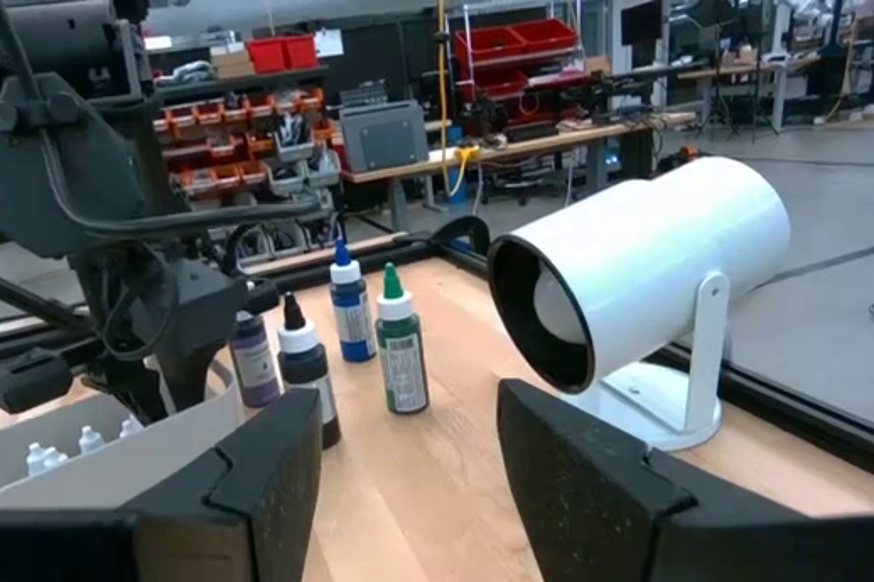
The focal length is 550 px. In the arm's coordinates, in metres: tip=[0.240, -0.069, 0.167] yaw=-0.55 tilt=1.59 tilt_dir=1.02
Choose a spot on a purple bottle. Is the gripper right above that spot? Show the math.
Purple bottle: at (248, 344)
Where the gripper would land: below the picture
Offset right in the picture: about -0.125 m
Offset up in the picture: about 0.329 m
Picture right, in the arm's axes = (cos(yaw), sin(yaw)) = (cos(-0.55), sin(-0.55)) = (0.853, -0.523)
Picture up, in the arm's axes = (-sin(yaw), cos(yaw)) = (0.523, 0.853)
Move = offset right * picture right + offset up * picture up = -0.125 * (0.853, -0.523) + 0.329 * (0.523, 0.853) = (0.065, 0.346) m
Target = tip + move = (0.240, -0.069) + (0.065, 0.346) = (0.305, 0.277) m
Length of the move = sqrt(0.065^2 + 0.346^2) = 0.352 m
Lined up (within 0.02 m)? 0.352 >= 0.02, so no
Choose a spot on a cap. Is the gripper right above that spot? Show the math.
Cap: at (395, 301)
Where the gripper would land: below the picture
Offset right in the picture: about 0.002 m
Offset up in the picture: about 0.289 m
Picture right, in the arm's axes = (cos(yaw), sin(yaw)) = (cos(-0.55), sin(-0.55)) = (0.853, -0.523)
Picture up, in the arm's axes = (-sin(yaw), cos(yaw)) = (0.523, 0.853)
Move = offset right * picture right + offset up * picture up = 0.002 * (0.853, -0.523) + 0.289 * (0.523, 0.853) = (0.153, 0.245) m
Target = tip + move = (0.240, -0.069) + (0.153, 0.245) = (0.393, 0.176) m
Length of the move = sqrt(0.153^2 + 0.245^2) = 0.289 m
Lined up (within 0.02 m)? 0.289 >= 0.02, so no
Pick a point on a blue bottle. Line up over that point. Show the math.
Blue bottle: at (346, 279)
Where the gripper would land: below the picture
Offset right in the picture: about -0.038 m
Offset up in the picture: about 0.387 m
Picture right, in the arm's axes = (cos(yaw), sin(yaw)) = (cos(-0.55), sin(-0.55)) = (0.853, -0.523)
Picture up, in the arm's axes = (-sin(yaw), cos(yaw)) = (0.523, 0.853)
Move = offset right * picture right + offset up * picture up = -0.038 * (0.853, -0.523) + 0.387 * (0.523, 0.853) = (0.170, 0.350) m
Target = tip + move = (0.240, -0.069) + (0.170, 0.350) = (0.410, 0.281) m
Length of the move = sqrt(0.170^2 + 0.350^2) = 0.389 m
Already lined up (within 0.02 m)? 0.389 >= 0.02, so no
